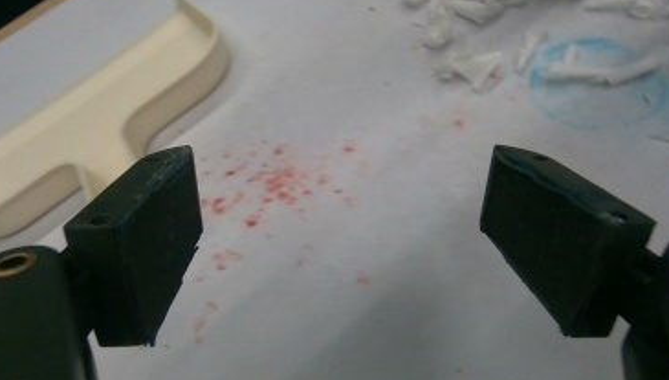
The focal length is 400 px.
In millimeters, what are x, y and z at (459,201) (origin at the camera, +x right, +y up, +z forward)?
(44, -4, 144)

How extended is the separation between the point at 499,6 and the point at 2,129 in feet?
1.000

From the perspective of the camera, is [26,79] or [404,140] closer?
[404,140]

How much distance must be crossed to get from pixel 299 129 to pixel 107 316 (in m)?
0.127

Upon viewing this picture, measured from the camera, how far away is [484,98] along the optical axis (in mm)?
166

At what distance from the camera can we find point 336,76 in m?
0.197

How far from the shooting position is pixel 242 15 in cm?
25.1

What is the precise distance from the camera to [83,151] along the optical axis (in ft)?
0.708

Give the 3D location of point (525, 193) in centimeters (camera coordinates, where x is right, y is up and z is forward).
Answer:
(3.5, -0.1, 7.5)

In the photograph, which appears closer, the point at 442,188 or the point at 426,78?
the point at 442,188

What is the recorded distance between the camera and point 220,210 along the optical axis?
169 millimetres

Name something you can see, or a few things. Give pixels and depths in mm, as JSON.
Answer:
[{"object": "dustpan", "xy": [88, 122], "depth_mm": 230}]

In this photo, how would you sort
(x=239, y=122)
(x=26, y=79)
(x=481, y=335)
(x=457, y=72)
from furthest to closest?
(x=26, y=79), (x=239, y=122), (x=457, y=72), (x=481, y=335)

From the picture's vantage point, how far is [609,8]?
0.176 m

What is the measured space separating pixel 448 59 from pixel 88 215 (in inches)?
6.06

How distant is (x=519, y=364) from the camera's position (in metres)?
0.112

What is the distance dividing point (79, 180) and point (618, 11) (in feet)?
0.832

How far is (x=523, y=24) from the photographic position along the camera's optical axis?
0.184m
